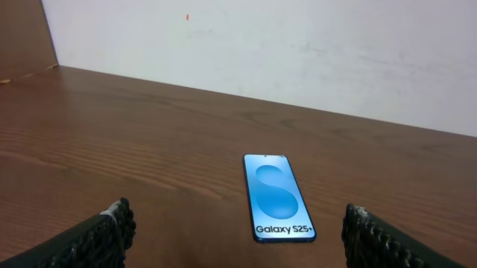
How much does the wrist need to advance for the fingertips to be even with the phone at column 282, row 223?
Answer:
14.2 centimetres
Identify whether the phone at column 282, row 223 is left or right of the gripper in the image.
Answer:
Right
